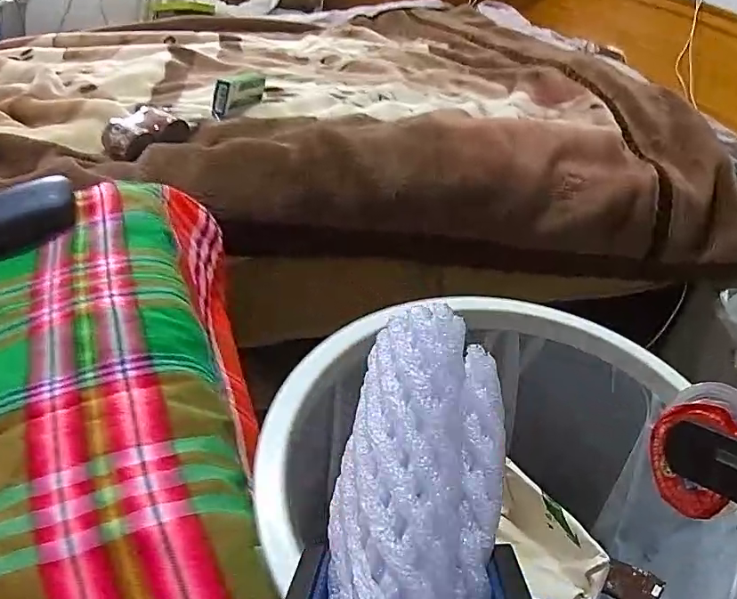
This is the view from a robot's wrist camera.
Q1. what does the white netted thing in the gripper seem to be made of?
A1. soft plastic foam

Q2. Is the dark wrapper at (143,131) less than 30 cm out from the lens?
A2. No.

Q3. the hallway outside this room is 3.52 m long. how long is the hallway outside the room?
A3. 3.52 m

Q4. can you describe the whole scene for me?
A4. a gripper is holding a white foam net over a white-rimmed bin that already has some rubbish in it. behind it is a bed with a brown and cream blanket and a few small items on top. a bright plaid fabric surface in red, pink and green is on the left.

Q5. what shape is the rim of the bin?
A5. the rim of the bin is round.

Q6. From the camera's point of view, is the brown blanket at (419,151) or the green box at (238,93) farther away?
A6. green box

